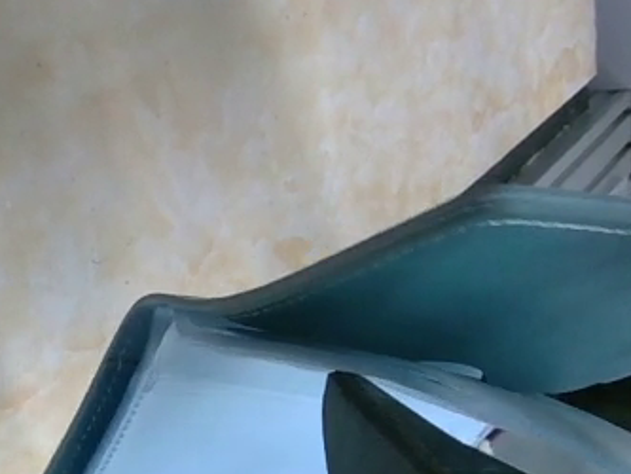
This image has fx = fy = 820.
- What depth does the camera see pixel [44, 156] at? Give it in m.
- 0.27 m
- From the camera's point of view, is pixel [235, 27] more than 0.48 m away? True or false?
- False
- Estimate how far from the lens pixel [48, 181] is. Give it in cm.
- 27 cm
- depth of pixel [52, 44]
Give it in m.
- 0.27 m
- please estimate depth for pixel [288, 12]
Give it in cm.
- 37 cm
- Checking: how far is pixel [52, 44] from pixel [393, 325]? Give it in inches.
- 7 in
